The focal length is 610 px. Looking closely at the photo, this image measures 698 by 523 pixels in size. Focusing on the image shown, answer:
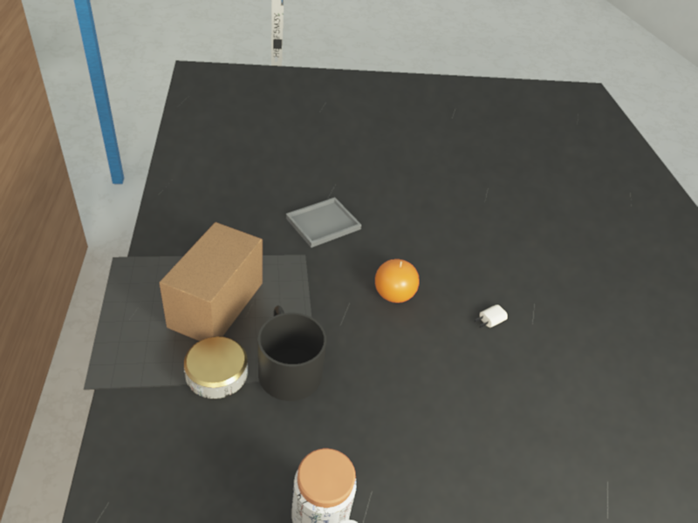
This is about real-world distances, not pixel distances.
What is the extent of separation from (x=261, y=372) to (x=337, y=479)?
0.220 meters

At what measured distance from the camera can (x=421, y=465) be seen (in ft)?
2.577

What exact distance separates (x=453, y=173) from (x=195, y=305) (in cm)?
65.4

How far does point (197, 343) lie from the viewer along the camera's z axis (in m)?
0.842

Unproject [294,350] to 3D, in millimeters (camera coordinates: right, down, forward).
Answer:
(-80, 131, 889)

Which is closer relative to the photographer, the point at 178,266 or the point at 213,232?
the point at 178,266

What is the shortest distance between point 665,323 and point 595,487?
0.361 m

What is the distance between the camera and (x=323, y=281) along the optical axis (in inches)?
39.56

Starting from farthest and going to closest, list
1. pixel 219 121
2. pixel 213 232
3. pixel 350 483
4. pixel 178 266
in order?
1. pixel 219 121
2. pixel 213 232
3. pixel 178 266
4. pixel 350 483

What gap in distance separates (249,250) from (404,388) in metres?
0.301

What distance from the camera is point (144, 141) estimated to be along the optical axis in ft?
7.673

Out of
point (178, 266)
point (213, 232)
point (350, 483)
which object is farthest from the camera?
point (213, 232)

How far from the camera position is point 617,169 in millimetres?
1340

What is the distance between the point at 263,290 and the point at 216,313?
137 millimetres

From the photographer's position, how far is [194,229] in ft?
3.486

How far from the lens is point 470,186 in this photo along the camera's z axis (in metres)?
1.239

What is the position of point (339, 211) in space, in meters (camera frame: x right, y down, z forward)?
(-0.017, -0.094, 1.134)

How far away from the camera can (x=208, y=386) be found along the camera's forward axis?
79.9 cm

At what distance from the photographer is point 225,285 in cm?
84.3

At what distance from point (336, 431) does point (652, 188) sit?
35.90 inches

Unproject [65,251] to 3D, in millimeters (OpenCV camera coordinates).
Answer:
(-791, -28, 1688)

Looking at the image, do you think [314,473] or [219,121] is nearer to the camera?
[314,473]

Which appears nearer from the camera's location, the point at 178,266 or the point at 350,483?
the point at 350,483
